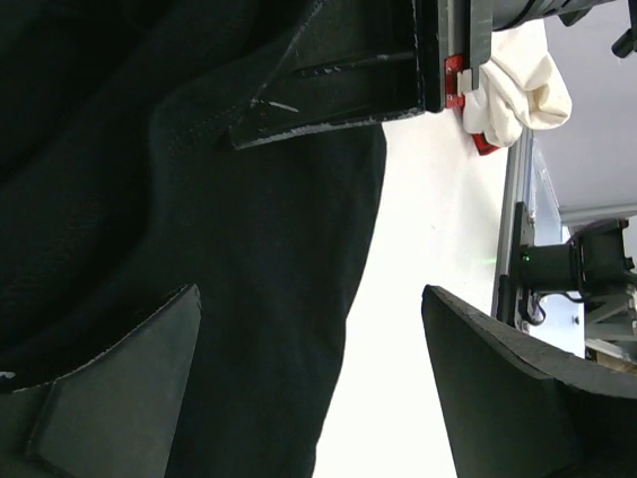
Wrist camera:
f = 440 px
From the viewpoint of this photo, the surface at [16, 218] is 12.2 centimetres away.
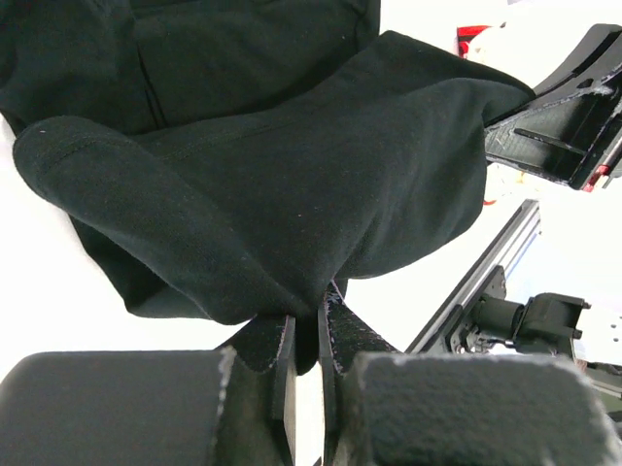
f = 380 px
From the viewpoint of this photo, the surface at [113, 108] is 23.4 centimetres away.
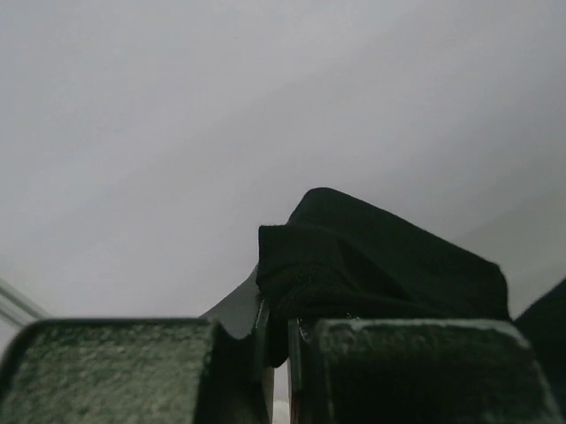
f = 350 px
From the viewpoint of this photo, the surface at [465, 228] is 49.5 centimetres away.
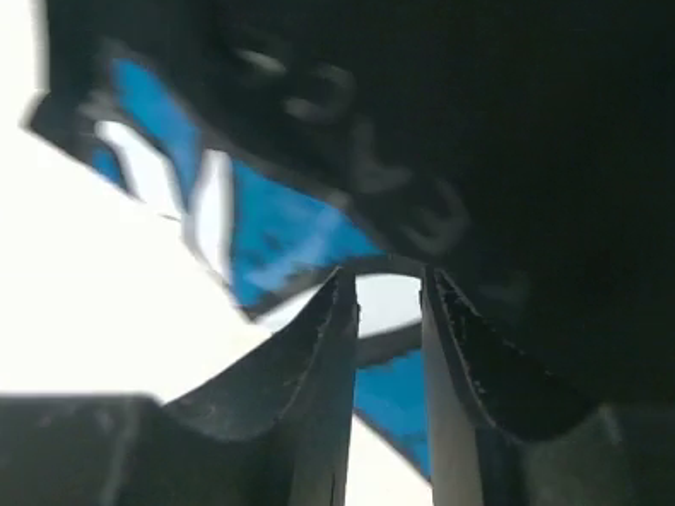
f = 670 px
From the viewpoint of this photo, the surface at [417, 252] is 21.4 centimetres away.
